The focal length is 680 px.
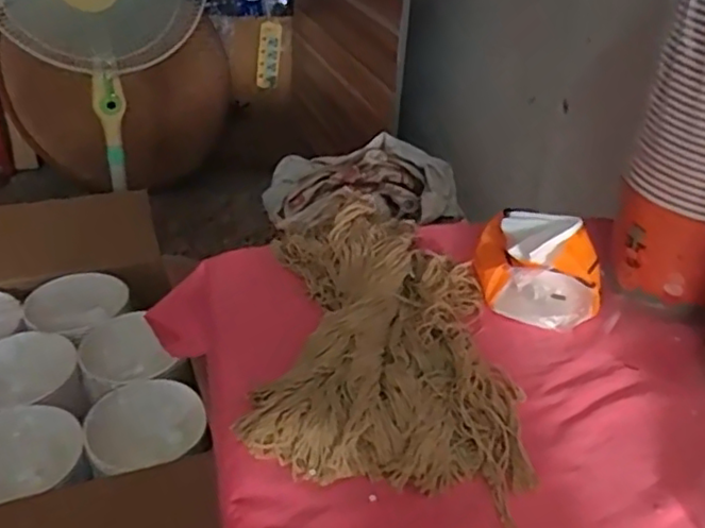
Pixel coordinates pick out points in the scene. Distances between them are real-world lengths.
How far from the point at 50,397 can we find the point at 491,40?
1271mm

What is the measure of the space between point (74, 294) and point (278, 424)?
0.755 metres

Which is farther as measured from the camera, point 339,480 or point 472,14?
point 472,14

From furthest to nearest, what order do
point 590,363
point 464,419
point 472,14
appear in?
1. point 472,14
2. point 590,363
3. point 464,419

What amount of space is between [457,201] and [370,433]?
93.6 cm

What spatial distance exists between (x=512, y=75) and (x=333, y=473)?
139.2 centimetres

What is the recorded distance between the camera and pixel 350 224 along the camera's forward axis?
740 millimetres

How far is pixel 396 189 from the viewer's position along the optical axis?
1325 millimetres

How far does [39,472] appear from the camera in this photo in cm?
94.0

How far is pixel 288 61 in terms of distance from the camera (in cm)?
230.8

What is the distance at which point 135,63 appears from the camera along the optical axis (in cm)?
142.5

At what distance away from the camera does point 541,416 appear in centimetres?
59.8

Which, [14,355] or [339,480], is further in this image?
[14,355]

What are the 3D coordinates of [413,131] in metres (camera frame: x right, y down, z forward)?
(0.168, -0.369, 1.862)

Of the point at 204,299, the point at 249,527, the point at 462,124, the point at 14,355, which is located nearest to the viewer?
the point at 249,527

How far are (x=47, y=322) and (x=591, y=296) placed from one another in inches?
34.06

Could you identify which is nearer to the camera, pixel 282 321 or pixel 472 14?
pixel 282 321

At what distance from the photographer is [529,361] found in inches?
25.76

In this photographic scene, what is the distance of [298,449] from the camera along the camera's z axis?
551 mm

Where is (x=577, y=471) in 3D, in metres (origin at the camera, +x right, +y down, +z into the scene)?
(0.182, 0.167, 0.555)

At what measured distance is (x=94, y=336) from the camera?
3.674 ft

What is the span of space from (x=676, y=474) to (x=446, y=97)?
137.9 cm

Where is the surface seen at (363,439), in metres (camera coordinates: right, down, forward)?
(0.009, 0.137, 0.540)
